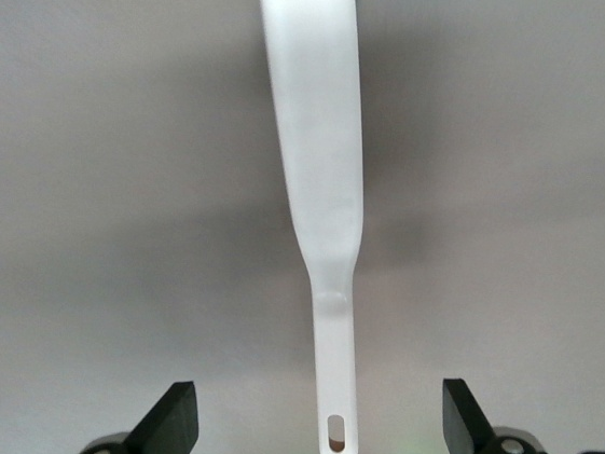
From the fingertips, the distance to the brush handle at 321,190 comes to 4 in.
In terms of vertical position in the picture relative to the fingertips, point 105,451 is further down.
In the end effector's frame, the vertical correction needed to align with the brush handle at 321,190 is 3 in up.
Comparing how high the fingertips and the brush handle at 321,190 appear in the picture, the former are lower.
